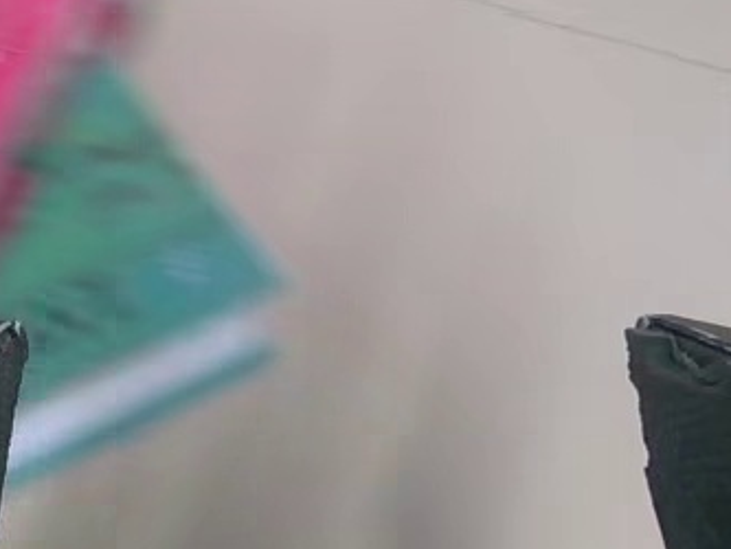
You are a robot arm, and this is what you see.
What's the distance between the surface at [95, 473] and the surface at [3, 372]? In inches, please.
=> About 4.4 inches, straight-line.
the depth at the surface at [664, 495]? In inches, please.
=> Depth: 3.8 inches.
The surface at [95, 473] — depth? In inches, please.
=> Close to 7.7 inches.
